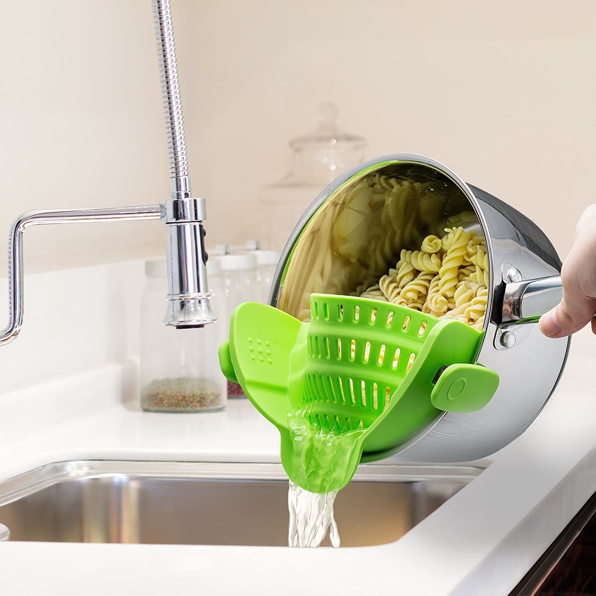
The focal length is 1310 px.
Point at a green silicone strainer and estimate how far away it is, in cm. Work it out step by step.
Pixel: (355, 372)
Endpoints: (221, 363), (498, 382)
Size in pixels = √((498 − 221)² + (382 − 363)²) = 278 px
Real size ≈ 18.6 cm
Depth = focal length × real size / size in pixels = 1310 × 18.6 / 278 = 87.6 cm
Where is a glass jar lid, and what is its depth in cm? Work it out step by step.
Pixel: (327, 132)
Endpoints: (289, 141), (363, 137)
Size in pixels = √((363 − 289)² + (141 − 137)²) = 74 px
Real size ≈ 8.7 cm
Depth = focal length × real size / size in pixels = 1310 × 8.7 / 74 = 154.0 cm
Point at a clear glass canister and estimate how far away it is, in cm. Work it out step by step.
Pixel: (180, 351)
Endpoints: (163, 260), (184, 411)
Size in pixels = √((184 − 163)² + (411 − 260)²) = 152 px
Real size ≈ 14.3 cm
Depth = focal length × real size / size in pixels = 1310 × 14.3 / 152 = 123.2 cm
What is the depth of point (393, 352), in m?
0.868
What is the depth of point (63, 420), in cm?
118.0
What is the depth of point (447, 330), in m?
0.804
